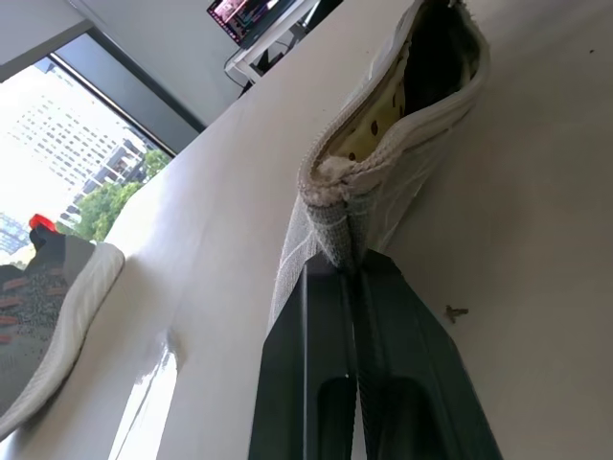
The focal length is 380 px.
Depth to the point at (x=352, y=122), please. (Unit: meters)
0.088
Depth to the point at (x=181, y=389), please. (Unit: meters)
0.224
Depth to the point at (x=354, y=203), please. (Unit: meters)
0.070
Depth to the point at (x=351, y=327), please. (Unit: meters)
0.066
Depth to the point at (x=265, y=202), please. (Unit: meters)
0.306
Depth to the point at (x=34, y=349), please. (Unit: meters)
0.363
